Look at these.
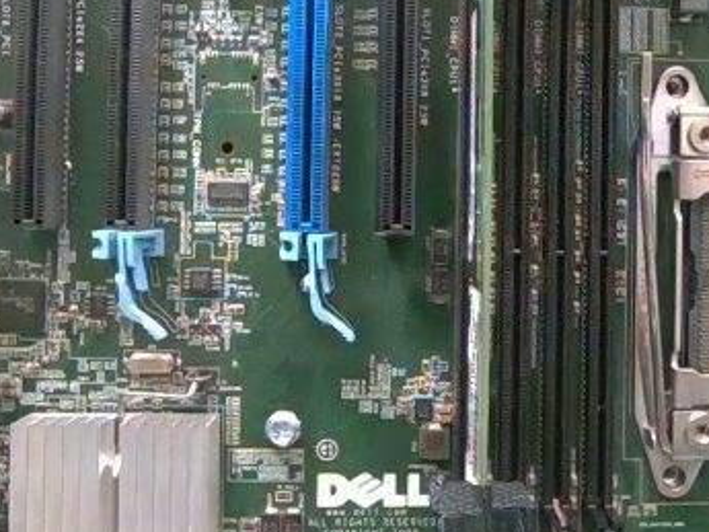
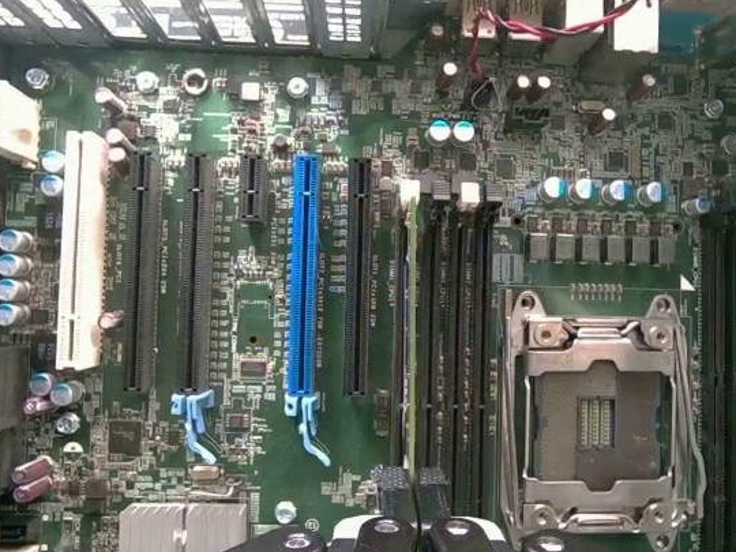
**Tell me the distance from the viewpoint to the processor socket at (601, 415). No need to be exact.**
21cm

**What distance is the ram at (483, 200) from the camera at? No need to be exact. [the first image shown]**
18cm

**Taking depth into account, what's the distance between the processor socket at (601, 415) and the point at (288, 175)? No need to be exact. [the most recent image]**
16cm

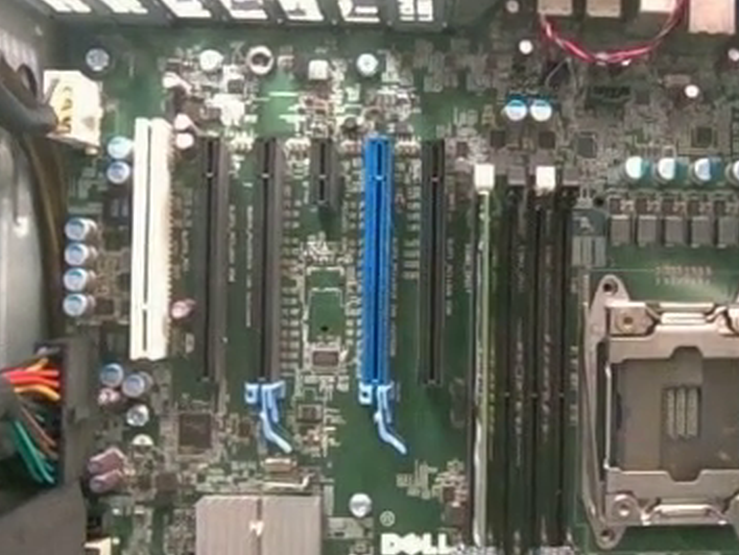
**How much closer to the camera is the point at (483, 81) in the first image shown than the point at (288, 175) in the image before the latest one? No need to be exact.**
3cm

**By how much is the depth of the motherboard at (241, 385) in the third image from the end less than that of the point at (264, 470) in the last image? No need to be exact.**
12cm

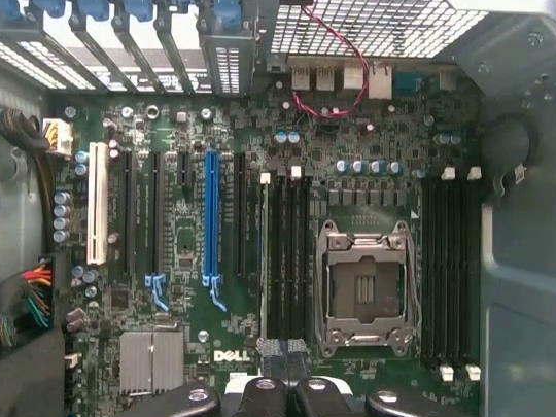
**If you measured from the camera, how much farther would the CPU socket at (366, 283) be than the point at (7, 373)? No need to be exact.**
11cm

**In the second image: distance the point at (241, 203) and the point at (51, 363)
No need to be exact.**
9cm

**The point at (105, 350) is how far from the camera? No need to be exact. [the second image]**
21cm

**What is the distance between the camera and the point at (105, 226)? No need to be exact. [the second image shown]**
21cm

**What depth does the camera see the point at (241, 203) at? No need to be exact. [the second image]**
20cm

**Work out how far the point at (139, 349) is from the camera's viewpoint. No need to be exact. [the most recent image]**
29cm

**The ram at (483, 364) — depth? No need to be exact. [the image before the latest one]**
31cm

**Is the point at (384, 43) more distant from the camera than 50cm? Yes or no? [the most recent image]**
no

